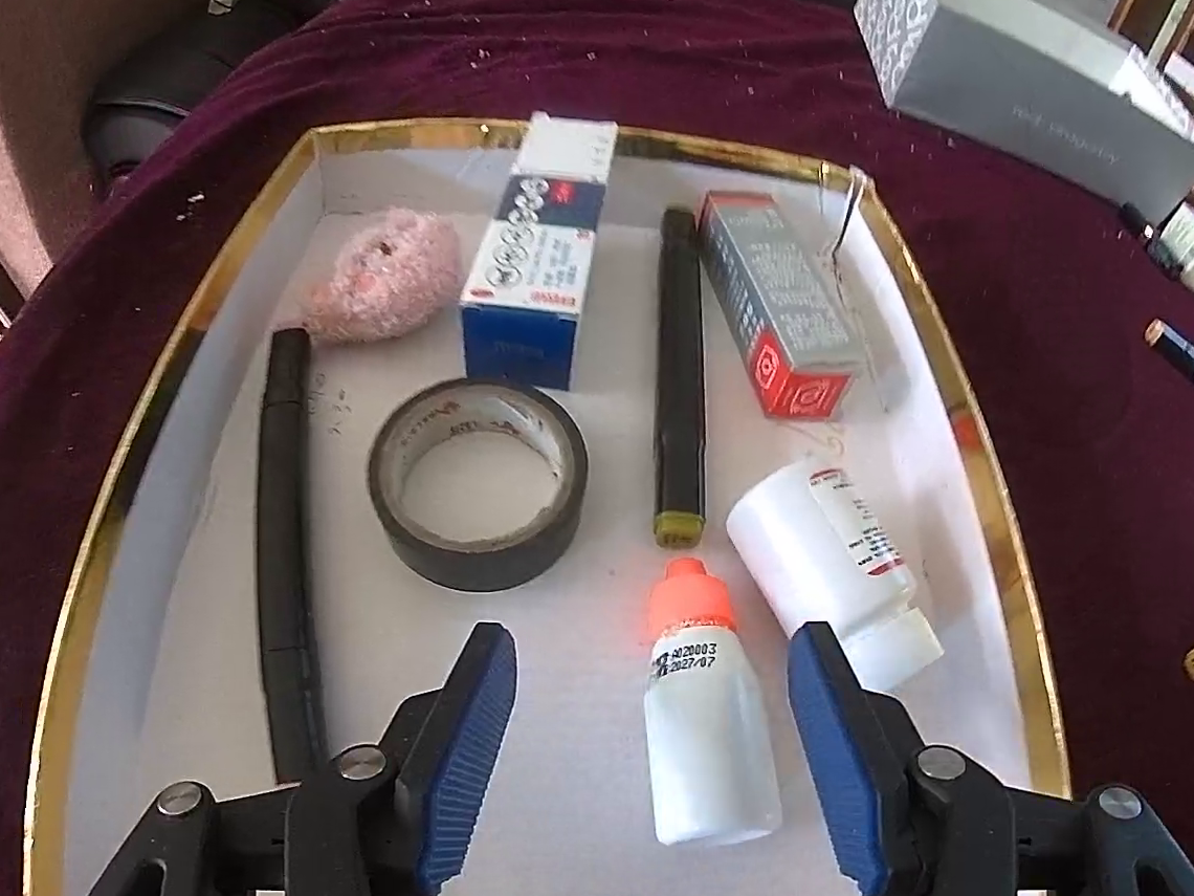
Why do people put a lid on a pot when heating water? A lid keeps the heat in, so the water boils faster.
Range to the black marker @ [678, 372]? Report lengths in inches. 7.6
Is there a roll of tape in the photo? Yes, a dark roll.
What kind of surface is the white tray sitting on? A dark maroon cloth.
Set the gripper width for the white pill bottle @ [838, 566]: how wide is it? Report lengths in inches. 1.3
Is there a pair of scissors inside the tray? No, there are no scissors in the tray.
